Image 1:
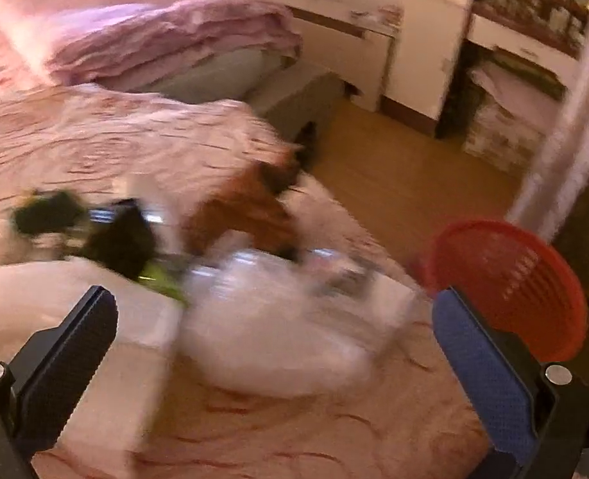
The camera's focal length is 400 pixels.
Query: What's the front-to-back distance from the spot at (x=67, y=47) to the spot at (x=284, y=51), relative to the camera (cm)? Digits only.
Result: 56.2
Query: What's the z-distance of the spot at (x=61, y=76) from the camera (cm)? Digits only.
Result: 70.2
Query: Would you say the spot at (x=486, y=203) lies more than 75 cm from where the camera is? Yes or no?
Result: yes
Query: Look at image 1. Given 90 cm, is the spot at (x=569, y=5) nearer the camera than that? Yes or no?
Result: no
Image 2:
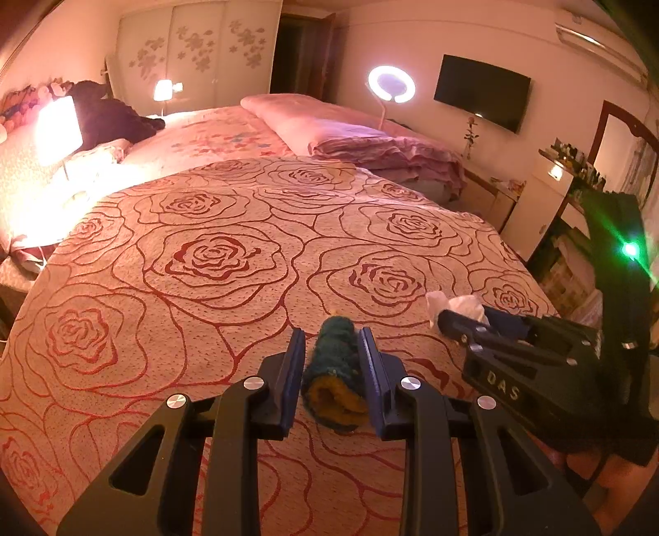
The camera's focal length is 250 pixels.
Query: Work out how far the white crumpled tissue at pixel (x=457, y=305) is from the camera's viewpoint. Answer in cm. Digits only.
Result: 17.4
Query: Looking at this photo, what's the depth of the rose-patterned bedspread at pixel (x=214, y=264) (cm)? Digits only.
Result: 18.9
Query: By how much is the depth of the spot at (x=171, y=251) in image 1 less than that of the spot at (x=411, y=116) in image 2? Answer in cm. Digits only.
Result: 199.8
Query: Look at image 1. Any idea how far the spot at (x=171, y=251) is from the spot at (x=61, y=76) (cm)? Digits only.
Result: 70.3
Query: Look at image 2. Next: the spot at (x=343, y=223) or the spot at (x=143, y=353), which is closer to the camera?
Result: spot at (x=143, y=353)
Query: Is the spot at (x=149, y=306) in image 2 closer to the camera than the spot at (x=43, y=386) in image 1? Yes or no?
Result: no
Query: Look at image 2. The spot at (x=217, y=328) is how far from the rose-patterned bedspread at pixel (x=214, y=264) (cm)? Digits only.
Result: 6.1
